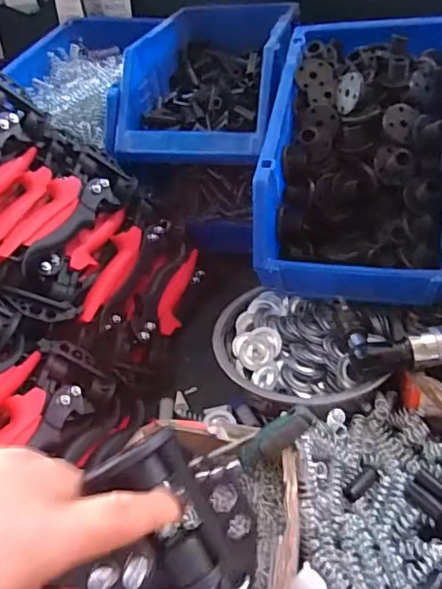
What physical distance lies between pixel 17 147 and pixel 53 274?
0.506ft

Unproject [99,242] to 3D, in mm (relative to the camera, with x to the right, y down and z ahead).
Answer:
(-137, -59, 601)

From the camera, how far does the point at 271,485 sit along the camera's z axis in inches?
17.37

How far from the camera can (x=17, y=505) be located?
19.0 centimetres

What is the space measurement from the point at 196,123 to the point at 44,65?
299mm

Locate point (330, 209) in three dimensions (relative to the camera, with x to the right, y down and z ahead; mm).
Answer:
(117, -91, 559)

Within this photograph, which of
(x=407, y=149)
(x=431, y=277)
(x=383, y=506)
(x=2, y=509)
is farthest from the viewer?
(x=407, y=149)

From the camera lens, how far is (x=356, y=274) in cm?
51.7

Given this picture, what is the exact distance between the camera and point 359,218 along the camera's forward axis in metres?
0.56

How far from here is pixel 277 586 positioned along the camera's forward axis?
0.34 meters

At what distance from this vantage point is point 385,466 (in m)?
0.45

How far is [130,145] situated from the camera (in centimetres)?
67.4

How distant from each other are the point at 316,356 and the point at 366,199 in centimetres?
17.9

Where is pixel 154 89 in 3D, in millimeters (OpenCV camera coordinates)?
(-93, -289, 749)

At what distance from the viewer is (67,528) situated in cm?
19.9

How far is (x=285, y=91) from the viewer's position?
577mm

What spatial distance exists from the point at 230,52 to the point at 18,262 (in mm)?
497

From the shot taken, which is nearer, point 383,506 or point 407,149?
point 383,506

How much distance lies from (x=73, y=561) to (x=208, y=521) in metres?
0.07

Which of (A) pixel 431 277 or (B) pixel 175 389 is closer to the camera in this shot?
(A) pixel 431 277

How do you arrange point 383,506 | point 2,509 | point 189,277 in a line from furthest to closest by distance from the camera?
point 189,277, point 383,506, point 2,509

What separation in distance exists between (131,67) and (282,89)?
0.22 m

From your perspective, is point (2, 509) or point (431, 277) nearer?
point (2, 509)
